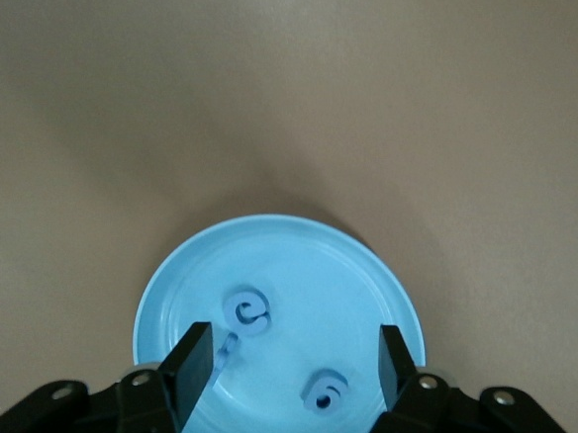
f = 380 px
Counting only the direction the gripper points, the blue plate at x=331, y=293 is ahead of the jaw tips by 0.10 metres.
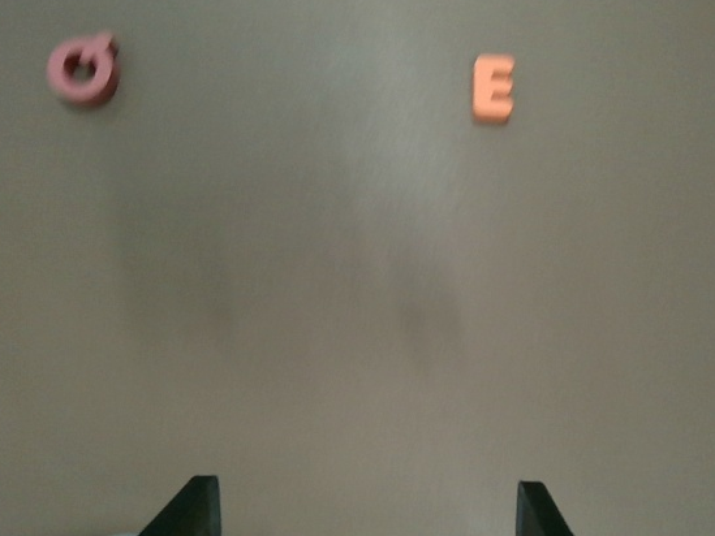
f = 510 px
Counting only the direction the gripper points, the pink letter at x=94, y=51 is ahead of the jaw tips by 0.11 metres.
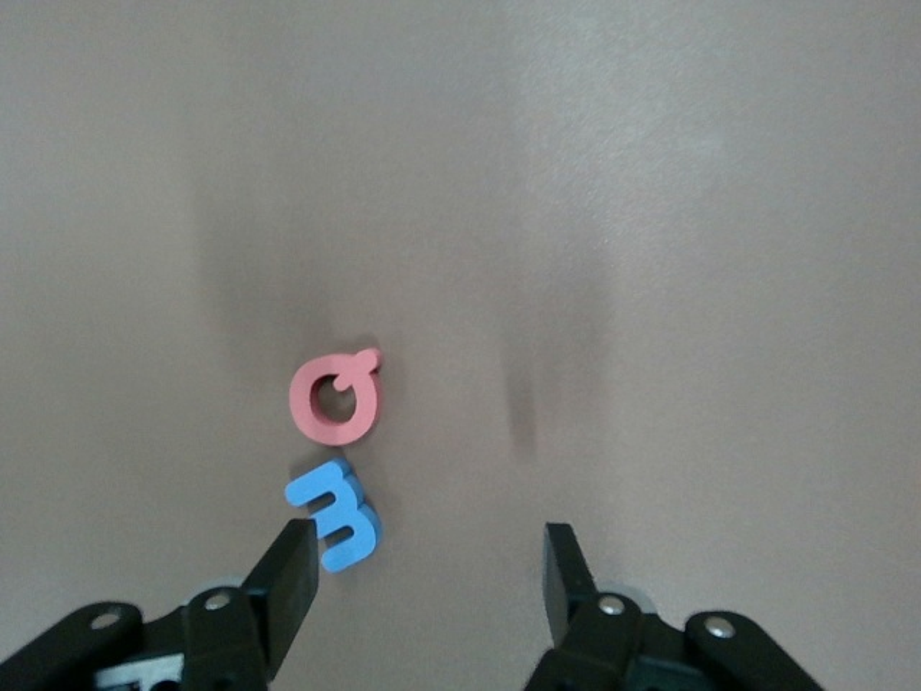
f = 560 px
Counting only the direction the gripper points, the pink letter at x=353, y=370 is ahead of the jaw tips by 0.04 metres.
